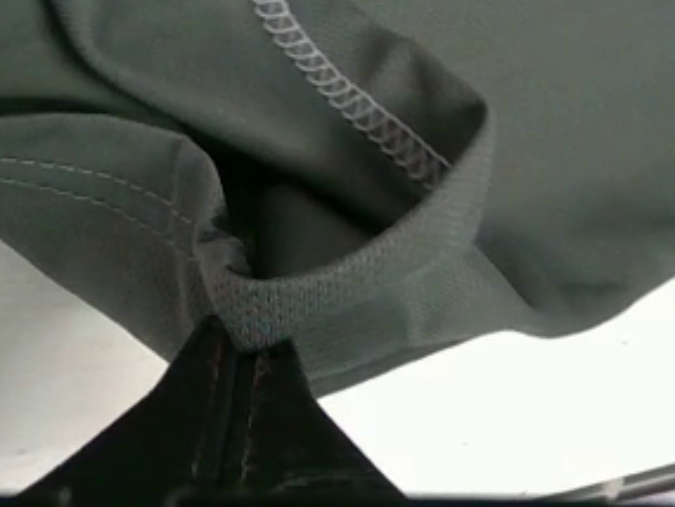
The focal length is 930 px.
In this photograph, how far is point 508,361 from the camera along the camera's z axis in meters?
0.278

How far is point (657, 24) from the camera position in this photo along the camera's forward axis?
0.238m

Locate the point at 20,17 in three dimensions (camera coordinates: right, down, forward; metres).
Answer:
(-0.057, -0.042, 0.162)

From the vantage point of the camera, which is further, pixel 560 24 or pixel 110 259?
pixel 560 24

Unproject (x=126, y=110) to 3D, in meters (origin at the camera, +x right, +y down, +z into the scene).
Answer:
(-0.041, -0.028, 0.180)

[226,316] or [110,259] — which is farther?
[110,259]

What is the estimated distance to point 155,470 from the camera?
8.6 centimetres

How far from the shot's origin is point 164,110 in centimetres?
17.9

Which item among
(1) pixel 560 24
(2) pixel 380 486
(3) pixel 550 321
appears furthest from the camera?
(3) pixel 550 321

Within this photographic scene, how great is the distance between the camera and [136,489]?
0.263 ft

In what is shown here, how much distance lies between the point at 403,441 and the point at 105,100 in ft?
0.479

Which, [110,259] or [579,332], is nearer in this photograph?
[110,259]

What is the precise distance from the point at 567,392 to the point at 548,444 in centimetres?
2.3

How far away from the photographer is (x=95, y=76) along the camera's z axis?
0.572 ft

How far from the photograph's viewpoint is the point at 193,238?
0.165m

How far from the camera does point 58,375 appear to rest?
0.672ft

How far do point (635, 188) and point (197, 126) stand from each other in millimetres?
139

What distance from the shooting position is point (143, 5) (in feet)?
0.558

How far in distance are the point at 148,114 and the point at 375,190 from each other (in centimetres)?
5.2

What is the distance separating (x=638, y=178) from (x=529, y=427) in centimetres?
8.9

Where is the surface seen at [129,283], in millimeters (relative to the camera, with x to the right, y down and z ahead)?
(-39, 6, 174)

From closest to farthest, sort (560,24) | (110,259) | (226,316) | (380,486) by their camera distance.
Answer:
(380,486) → (226,316) → (110,259) → (560,24)

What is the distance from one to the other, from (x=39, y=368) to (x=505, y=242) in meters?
0.127
